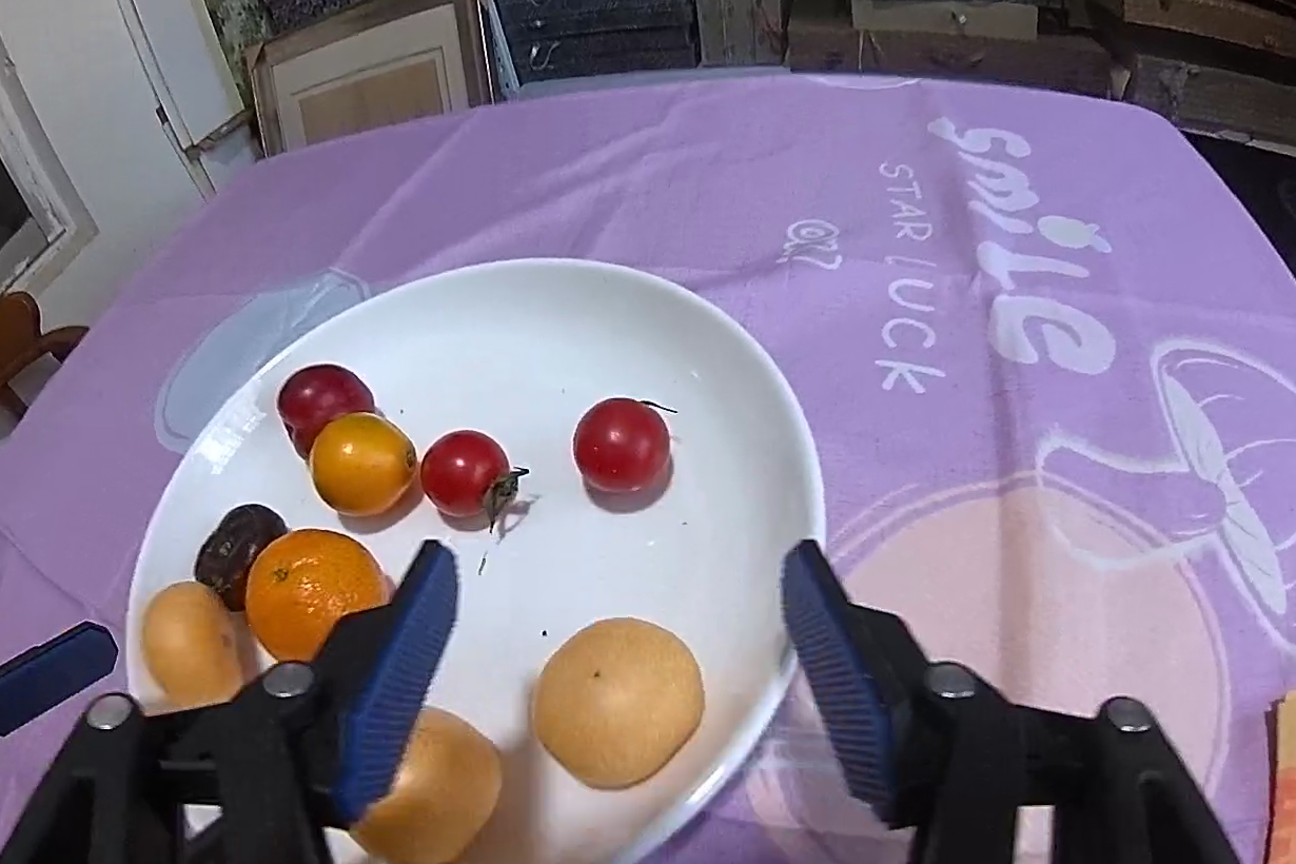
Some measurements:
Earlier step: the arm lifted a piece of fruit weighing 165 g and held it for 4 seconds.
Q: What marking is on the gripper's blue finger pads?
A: Fine parallel ridges
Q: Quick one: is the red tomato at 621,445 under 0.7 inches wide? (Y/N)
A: N.
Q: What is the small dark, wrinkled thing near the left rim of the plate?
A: A dark, wrinkled fruit, like a date
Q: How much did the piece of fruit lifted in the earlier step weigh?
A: The piece of fruit weighed 165 g.
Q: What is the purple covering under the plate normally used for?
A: Covering and protecting a table
